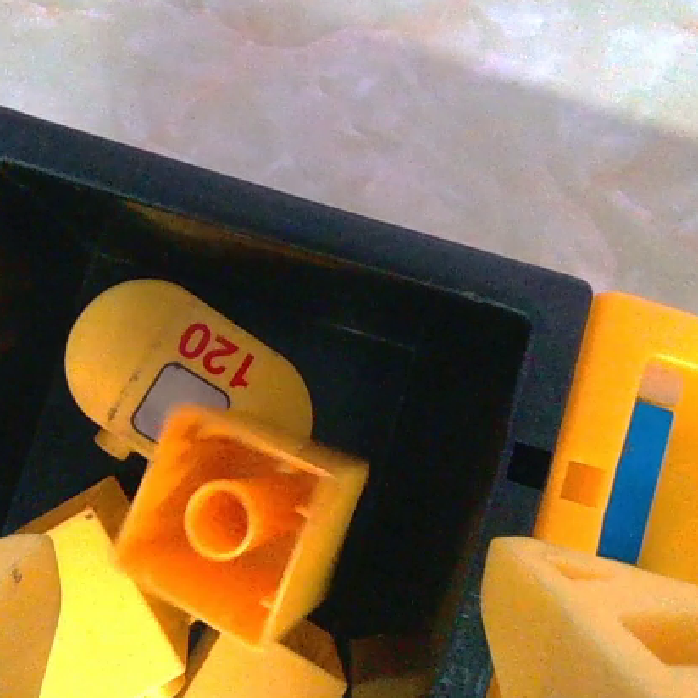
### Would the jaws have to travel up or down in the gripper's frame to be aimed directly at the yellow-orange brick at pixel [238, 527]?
down

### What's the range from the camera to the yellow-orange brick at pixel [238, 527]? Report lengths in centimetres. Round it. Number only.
13

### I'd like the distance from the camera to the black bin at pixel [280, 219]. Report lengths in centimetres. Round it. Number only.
12

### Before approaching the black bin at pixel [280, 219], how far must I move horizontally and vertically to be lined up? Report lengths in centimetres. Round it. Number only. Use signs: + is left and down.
[+0, -3]

